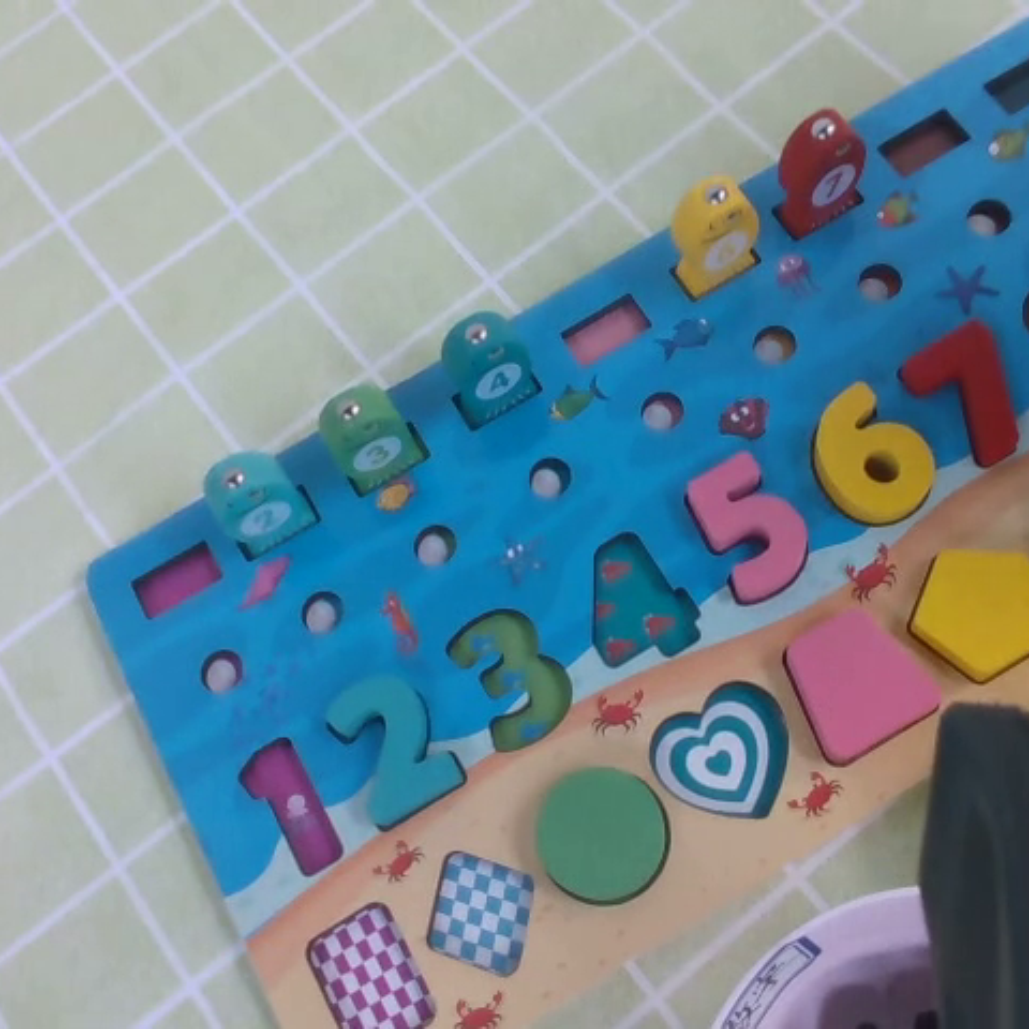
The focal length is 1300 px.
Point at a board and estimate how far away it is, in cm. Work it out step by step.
Pixel: (481, 659)
Edges: (614, 260), (918, 780)
Size in pixels = √((918 − 614)² + (780 − 260)²) = 602 px
True size ≈ 18.0 cm
Distance from the camera = focal length × true size ÷ size in pixels = 1300 × 18.0 ÷ 602 = 38.9 cm
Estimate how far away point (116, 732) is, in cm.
38.0
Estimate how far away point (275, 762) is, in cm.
36.5
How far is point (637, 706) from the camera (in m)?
0.355
